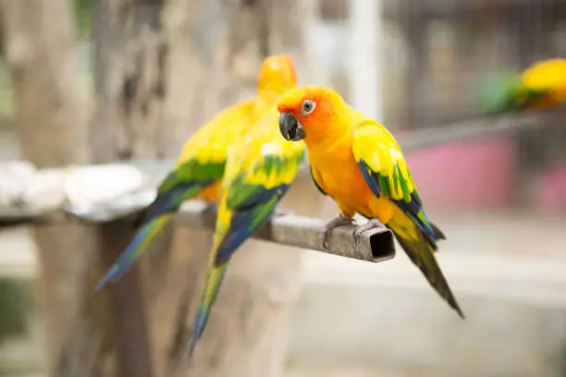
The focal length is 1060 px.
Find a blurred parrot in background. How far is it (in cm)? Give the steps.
Position in the image: (250, 189)
Endpoints: (191, 353), (291, 59)
Size in pixels = √((291 − 191)² + (353 − 59)²) = 311 px
Physical size ≈ 28.0 cm
Depth = focal length × physical size ÷ size in pixels = 1060 × 28.0 ÷ 311 = 95.4 cm
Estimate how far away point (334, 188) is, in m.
0.84
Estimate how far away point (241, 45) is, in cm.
130.2
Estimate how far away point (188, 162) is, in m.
1.05
